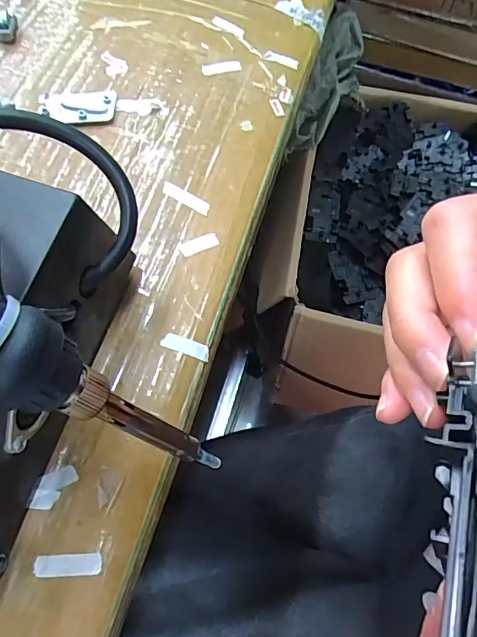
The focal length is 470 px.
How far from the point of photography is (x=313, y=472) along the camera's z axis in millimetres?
384

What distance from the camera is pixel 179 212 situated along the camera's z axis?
204mm

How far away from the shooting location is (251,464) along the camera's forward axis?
418 millimetres

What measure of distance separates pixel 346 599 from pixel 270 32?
36.6 centimetres

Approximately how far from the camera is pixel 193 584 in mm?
334

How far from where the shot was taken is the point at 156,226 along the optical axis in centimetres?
20.1

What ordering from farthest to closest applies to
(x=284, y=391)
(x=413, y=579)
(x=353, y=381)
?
(x=284, y=391) → (x=353, y=381) → (x=413, y=579)

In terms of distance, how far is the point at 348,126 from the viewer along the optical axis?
790 millimetres

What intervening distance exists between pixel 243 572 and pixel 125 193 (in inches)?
11.30

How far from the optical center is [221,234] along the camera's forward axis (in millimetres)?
204

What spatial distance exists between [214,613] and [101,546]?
8.59 inches

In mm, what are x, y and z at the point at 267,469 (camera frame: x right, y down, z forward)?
(25, 129, 404)

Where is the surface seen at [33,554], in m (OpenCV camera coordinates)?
(-0.065, 0.075, 0.149)

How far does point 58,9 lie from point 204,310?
7.33 inches

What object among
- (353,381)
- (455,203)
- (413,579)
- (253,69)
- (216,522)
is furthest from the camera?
(353,381)

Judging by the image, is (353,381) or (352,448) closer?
(352,448)

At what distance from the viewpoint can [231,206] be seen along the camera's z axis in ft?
0.688

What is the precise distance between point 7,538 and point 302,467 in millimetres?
281

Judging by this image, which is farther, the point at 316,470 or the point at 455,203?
the point at 316,470

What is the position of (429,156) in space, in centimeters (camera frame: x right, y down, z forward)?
(28.8, -24.3, 70.9)

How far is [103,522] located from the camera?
15.5 centimetres

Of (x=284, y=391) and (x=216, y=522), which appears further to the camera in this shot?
(x=284, y=391)

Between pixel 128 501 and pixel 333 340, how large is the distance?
506mm
